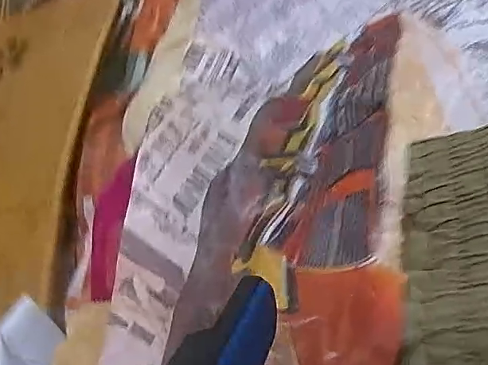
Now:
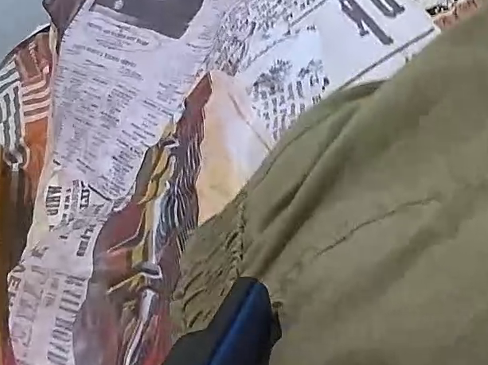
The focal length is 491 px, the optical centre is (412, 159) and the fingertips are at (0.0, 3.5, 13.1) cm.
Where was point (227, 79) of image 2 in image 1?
[427, 28]
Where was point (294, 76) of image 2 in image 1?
out of view
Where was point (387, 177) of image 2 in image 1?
out of view
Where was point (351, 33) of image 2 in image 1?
out of view
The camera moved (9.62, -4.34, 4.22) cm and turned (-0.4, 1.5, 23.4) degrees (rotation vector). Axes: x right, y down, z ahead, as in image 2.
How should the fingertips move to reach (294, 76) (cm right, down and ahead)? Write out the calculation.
Match in image 1: out of view, so can't triangulate
Estimated depth ≈ 28.7 cm
Right of the camera ≈ -7.1 cm
Down from the camera ≈ -5.0 cm
Offset = (right, down, depth) - fingertips = (-7.1, -5.0, 28.7) - (0.0, 3.5, 13.1) = (-7.1, -8.5, 15.6) cm
If I closed now, would that point be between the fingertips? no
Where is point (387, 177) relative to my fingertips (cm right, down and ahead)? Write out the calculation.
Match in image 1: out of view, so can't triangulate
Estimated depth ≈ 13.5 cm
Right of the camera = (x - centre x) * depth / focal length = (387 - 412) * 13.5 / 491 = -0.7 cm
Down from the camera = (y - centre y) * depth / focal length = (177 - 159) * 13.5 / 491 = 0.5 cm
Offset = (right, down, depth) - fingertips = (-0.7, 0.5, 13.5) - (0.0, 3.5, 13.1) = (-0.7, -3.0, 0.4) cm
If I closed now, would that point be between the fingertips? no
